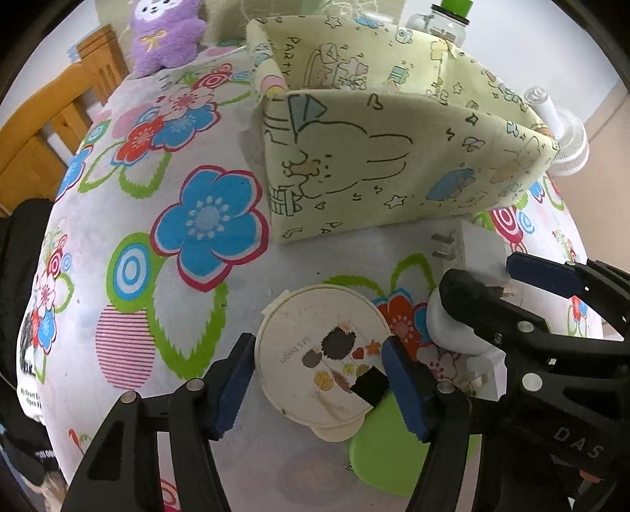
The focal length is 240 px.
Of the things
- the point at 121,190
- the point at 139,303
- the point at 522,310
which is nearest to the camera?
the point at 522,310

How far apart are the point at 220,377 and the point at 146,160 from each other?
0.661 feet

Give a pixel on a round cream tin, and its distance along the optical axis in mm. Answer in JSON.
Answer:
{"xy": [321, 356], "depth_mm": 110}

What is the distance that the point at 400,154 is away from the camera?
3.31 inches

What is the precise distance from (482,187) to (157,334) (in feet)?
0.722

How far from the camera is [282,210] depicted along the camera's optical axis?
0.108 metres

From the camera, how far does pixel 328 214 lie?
0.119 metres

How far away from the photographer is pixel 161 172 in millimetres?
156

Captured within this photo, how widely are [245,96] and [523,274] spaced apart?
0.955 ft

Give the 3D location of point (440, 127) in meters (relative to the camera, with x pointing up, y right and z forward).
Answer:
(0.056, 0.046, 0.070)

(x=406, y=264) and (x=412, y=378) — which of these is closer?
(x=412, y=378)

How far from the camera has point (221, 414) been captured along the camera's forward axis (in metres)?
0.064

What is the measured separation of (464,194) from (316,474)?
0.622 ft

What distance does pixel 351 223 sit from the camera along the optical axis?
0.442 feet

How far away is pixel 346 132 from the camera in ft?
0.228

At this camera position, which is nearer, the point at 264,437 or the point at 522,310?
the point at 522,310

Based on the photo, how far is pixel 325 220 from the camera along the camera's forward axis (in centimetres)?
12.5

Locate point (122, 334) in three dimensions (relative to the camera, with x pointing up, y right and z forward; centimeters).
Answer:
(-3.9, -12.7, 11.6)
